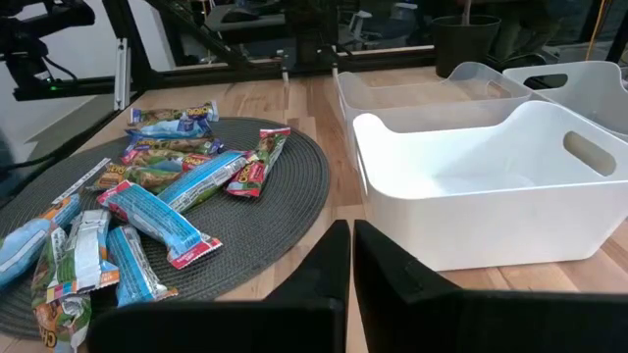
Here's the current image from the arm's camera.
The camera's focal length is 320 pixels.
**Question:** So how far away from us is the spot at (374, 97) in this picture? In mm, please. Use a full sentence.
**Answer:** In this image, the depth of the spot at (374, 97) is roughly 542 millimeters.

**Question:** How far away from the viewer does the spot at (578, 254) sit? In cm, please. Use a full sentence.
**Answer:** Looking through the camera, the spot at (578, 254) is about 23.6 centimeters away.

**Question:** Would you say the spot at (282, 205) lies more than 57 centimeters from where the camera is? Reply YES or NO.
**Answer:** NO

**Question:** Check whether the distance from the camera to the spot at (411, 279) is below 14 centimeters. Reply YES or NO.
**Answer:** YES

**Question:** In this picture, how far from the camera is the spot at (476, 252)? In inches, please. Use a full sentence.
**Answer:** From the lens, the spot at (476, 252) is about 9.0 inches away.

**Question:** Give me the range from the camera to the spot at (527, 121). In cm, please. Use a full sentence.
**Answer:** The z-distance from the camera to the spot at (527, 121) is 30.6 centimeters.

